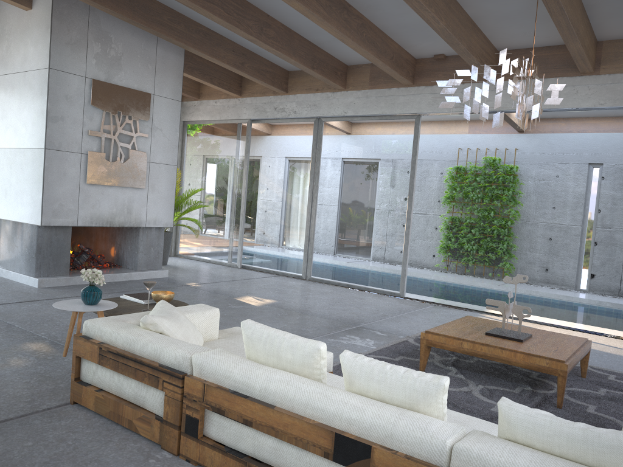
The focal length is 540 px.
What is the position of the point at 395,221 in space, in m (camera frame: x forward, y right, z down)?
(8.20, 1.27, -0.19)

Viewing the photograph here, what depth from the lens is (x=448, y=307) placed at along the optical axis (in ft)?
24.8

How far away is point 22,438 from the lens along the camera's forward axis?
277cm

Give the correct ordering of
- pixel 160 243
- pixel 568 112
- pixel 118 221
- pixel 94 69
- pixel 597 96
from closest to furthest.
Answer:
1. pixel 597 96
2. pixel 94 69
3. pixel 118 221
4. pixel 160 243
5. pixel 568 112

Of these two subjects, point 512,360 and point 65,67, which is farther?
point 65,67

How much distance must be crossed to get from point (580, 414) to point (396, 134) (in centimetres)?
527

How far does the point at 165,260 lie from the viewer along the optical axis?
9.56m

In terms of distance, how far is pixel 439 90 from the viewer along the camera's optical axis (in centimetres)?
761

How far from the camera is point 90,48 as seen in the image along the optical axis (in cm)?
690

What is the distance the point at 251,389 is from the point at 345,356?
1.51 feet

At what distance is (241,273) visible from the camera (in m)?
9.34

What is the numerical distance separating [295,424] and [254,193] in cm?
782

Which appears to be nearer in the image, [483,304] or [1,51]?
[1,51]

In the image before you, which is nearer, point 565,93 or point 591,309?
point 565,93

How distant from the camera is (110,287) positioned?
7078mm

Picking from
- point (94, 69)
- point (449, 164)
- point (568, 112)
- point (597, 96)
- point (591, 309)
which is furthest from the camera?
point (449, 164)

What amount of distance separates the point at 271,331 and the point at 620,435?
152 centimetres

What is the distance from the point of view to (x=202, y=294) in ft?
23.4

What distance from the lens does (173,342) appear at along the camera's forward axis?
288 centimetres

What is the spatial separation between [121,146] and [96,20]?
161 centimetres

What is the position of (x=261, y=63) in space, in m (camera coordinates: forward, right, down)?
(8.62, -0.79, -2.72)

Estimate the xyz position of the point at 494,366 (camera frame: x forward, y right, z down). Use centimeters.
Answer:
(474, 161, 117)

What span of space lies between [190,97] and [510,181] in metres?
6.60
